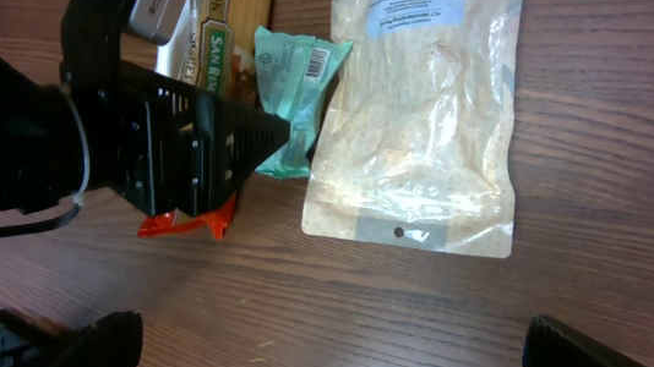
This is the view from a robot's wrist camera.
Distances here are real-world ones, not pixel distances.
How much distance lies between point (462, 296) and point (339, 140), point to point?
=> about 158 millimeters
Which one is closer up, point (34, 300) or point (107, 16)?
=> point (107, 16)
From this vantage point, how far off is point (129, 341)?
=> about 91 millimeters
What distance separates point (34, 300) from point (352, 45)?
=> about 522 millimeters
